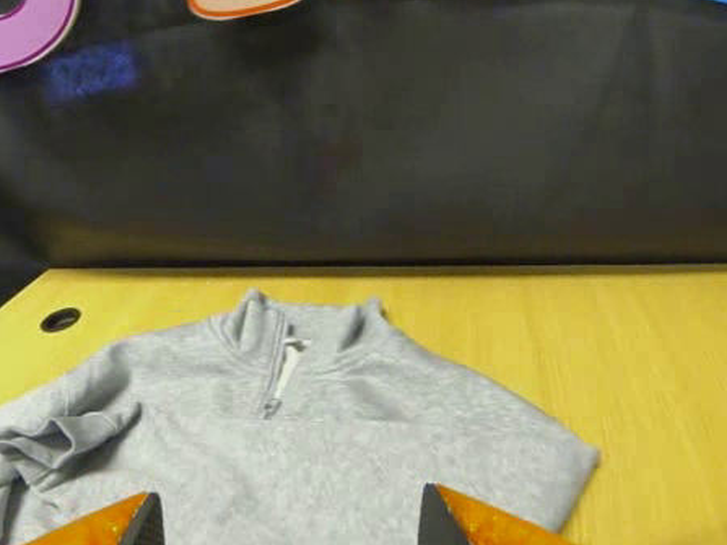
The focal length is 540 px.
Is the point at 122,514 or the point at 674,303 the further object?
the point at 674,303

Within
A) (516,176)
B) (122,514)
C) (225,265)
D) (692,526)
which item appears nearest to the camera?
(122,514)

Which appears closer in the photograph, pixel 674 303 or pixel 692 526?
pixel 692 526

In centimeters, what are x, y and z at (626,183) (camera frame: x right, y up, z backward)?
(29.1, 11.0, -51.3)

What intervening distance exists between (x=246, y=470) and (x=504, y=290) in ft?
1.10

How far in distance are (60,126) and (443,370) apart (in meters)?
0.53

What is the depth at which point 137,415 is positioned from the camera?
16.19 inches

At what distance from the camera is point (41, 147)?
0.55 metres

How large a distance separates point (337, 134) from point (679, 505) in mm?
489

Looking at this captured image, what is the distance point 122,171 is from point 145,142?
5.5 centimetres

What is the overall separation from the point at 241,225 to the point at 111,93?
9.35 inches

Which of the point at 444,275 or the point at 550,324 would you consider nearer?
the point at 550,324

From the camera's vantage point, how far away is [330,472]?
13.09 inches

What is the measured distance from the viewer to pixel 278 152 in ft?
1.81

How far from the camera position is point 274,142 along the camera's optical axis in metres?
0.54

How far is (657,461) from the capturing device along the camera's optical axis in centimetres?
29.8

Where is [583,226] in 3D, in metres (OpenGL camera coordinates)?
(0.247, 0.058, -0.547)

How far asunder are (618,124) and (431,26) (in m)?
0.22

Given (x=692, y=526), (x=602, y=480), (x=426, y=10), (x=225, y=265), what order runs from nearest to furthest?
(x=692, y=526), (x=602, y=480), (x=426, y=10), (x=225, y=265)

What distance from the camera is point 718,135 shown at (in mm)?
466

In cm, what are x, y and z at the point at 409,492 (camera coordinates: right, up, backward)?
(3.3, -15.5, -30.0)

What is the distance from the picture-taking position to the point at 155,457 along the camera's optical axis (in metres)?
0.36

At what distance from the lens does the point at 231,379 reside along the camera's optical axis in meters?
0.45
